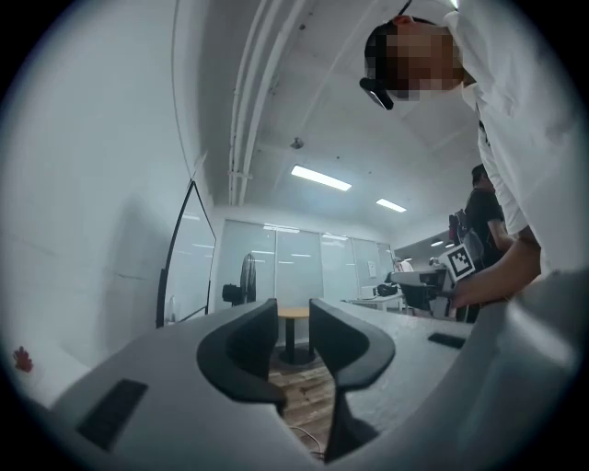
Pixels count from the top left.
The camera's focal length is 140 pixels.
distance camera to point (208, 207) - 2.24 metres.
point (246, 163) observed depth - 1.84 metres.
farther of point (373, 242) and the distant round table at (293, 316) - Point (373, 242).
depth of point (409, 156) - 2.67 metres.
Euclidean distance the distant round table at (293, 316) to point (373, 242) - 3.76 metres.
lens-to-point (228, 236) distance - 2.56 metres.
